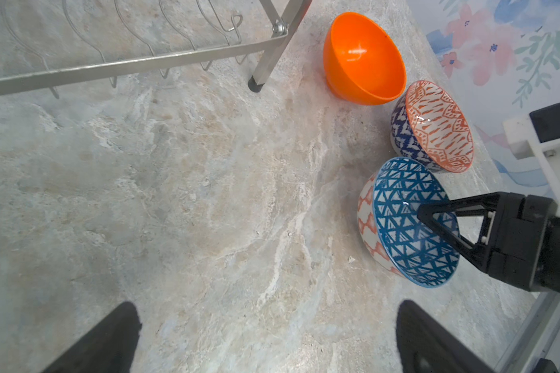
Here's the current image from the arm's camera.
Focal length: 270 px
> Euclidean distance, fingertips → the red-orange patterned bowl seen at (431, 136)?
About 376 millimeters
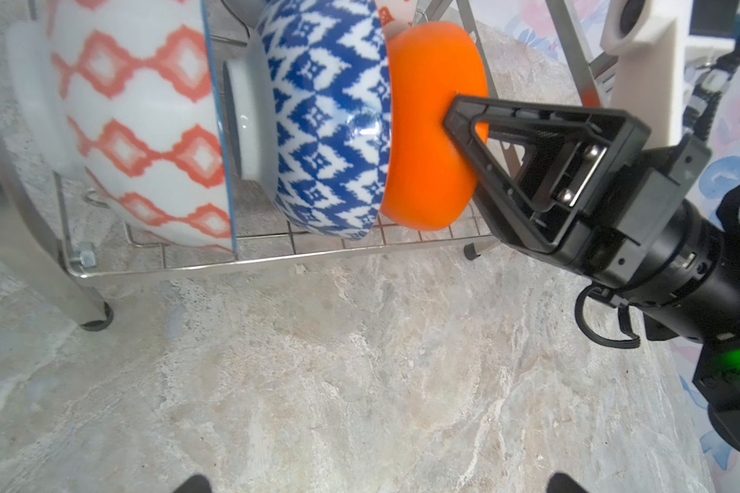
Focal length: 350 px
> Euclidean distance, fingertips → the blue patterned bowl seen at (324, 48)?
About 142 millimeters
